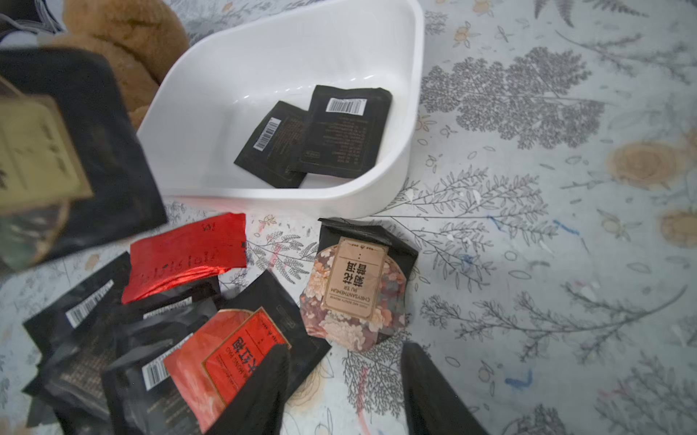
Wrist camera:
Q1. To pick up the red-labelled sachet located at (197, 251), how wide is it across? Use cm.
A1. roughly 4.8 centimetres

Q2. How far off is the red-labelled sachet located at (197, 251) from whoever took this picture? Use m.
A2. I'd estimate 0.203 metres.

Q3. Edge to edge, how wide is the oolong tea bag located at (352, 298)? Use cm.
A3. About 6.8 centimetres.

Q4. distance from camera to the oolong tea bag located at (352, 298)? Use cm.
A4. Maybe 16.6 centimetres.

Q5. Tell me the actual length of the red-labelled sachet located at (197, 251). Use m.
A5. It's about 0.100 metres long.

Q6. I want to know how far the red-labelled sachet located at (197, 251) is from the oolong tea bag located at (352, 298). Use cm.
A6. They're about 13.6 centimetres apart.

